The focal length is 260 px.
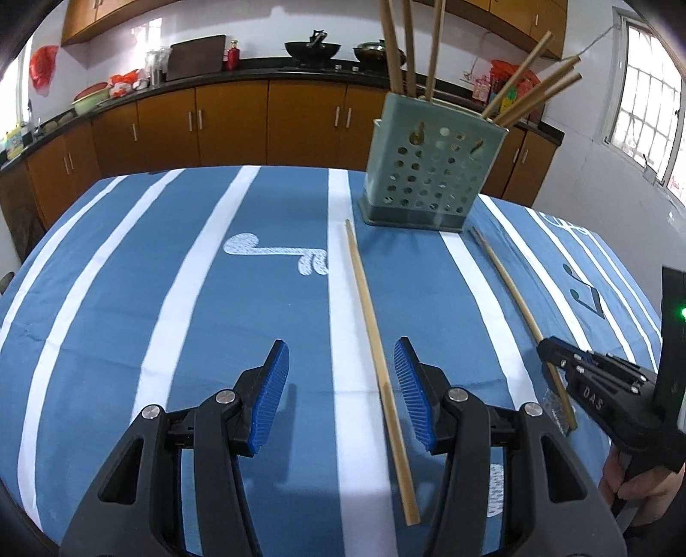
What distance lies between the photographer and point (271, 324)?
18.1 centimetres

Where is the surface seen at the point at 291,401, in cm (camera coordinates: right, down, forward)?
(-3.0, 7.3, 14.4)

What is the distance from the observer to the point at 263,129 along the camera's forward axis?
3.789 feet

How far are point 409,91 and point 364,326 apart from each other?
0.658ft

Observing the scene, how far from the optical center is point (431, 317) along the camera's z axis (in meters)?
0.204

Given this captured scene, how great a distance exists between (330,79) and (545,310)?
129.8 cm

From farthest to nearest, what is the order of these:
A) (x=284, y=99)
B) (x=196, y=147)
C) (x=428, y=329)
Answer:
(x=196, y=147)
(x=284, y=99)
(x=428, y=329)

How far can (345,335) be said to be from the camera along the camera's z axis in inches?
7.21

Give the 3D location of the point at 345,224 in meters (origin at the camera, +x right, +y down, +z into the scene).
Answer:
(0.003, -0.058, 0.282)

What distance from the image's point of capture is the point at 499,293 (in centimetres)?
23.6

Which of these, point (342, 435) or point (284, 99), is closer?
point (342, 435)

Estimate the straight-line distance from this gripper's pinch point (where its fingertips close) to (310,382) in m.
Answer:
0.043

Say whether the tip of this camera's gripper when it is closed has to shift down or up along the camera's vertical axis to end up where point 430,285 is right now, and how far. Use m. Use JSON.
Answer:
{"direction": "up", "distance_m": 0.029}

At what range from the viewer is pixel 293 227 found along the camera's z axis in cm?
26.5

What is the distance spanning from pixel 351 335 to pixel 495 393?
118mm

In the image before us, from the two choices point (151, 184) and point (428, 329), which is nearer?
point (428, 329)

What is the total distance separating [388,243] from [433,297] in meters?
0.078

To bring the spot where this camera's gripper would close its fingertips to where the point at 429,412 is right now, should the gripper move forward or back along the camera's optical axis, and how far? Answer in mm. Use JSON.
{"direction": "back", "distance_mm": 59}

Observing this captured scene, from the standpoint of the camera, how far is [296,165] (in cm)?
133.2

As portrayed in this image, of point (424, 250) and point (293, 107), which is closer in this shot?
point (424, 250)

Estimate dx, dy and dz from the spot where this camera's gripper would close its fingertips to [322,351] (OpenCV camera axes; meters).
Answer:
(-0.013, 0.014, 0.041)

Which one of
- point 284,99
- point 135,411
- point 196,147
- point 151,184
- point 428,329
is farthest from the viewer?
point 196,147

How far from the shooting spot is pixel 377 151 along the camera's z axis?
24.6 centimetres

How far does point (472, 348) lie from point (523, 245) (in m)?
0.237

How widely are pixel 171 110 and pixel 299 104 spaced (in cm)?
68.9

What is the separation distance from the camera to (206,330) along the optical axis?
0.550 ft

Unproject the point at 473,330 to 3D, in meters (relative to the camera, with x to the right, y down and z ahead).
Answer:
(0.109, 0.043, 0.199)
